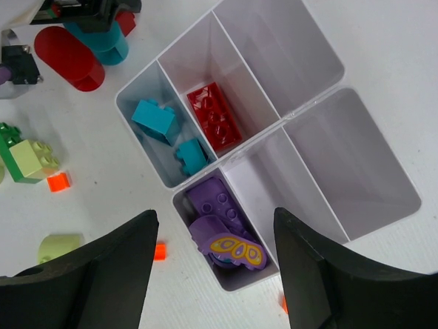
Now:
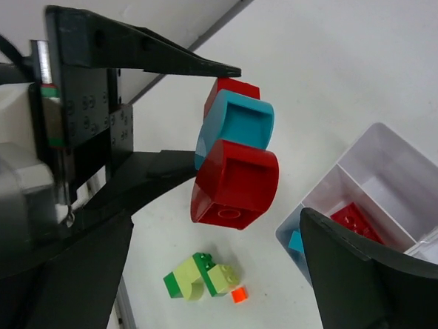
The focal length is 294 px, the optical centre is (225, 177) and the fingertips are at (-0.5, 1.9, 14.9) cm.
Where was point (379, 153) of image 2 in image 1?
[257, 25]
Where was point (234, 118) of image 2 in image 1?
out of view
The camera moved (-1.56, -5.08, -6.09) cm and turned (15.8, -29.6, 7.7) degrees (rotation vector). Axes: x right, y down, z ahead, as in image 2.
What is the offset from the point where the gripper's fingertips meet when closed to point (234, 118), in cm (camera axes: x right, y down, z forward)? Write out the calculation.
Same point in image 1: out of view, so can't triangulate
Depth: about 17.2 cm
Right of the camera = (x - centre x) * depth / focal length = (234 - 225) * 17.2 / 294 = 0.5 cm
Down from the camera = (y - centre y) * depth / focal length = (118 - 177) * 17.2 / 294 = -3.5 cm
Offset = (right, down, depth) - fingertips = (0.5, -3.5, 17.2) - (-0.5, 1.9, 14.9) = (1.0, -5.4, 2.3) cm
Between the fingers? no
